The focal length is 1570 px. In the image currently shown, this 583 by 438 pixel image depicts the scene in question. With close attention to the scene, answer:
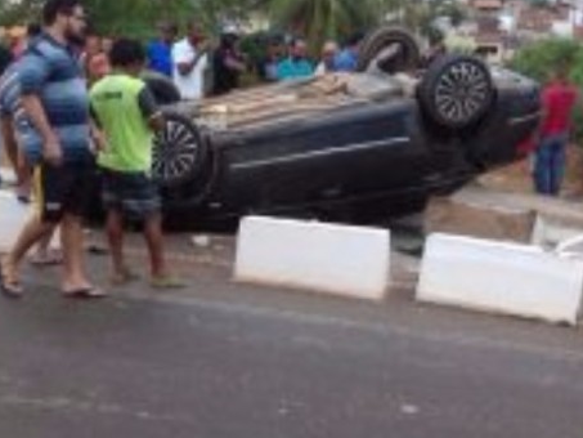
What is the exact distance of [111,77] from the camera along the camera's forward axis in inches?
363

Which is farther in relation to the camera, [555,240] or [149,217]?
[555,240]

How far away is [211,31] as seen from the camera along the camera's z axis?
82.7 ft

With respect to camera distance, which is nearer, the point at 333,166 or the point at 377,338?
the point at 377,338

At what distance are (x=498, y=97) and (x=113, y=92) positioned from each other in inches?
167

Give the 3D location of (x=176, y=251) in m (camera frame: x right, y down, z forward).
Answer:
(-0.83, 0.24, 11.33)

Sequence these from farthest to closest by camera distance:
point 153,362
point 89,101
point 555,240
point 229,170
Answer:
point 555,240
point 229,170
point 89,101
point 153,362

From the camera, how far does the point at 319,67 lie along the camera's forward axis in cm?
1962

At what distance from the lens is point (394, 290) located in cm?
1020

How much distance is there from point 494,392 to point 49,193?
2.88 metres

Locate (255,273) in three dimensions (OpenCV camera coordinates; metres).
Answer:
(-0.23, 0.35, 10.09)

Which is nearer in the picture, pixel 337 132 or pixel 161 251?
pixel 161 251

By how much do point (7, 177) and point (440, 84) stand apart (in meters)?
5.31

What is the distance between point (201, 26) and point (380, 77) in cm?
1109

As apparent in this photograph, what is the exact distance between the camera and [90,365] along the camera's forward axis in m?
7.42

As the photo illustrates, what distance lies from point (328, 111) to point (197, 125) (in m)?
1.05

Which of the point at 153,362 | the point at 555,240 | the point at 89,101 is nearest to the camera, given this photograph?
the point at 153,362

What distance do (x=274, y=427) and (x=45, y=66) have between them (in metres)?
3.00

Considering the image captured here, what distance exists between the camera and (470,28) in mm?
72117

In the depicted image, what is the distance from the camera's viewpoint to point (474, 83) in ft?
39.6

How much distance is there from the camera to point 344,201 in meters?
12.2

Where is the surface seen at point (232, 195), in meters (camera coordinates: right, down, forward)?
(-0.44, -0.18, 11.80)

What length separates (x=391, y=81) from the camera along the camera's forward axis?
12.4m
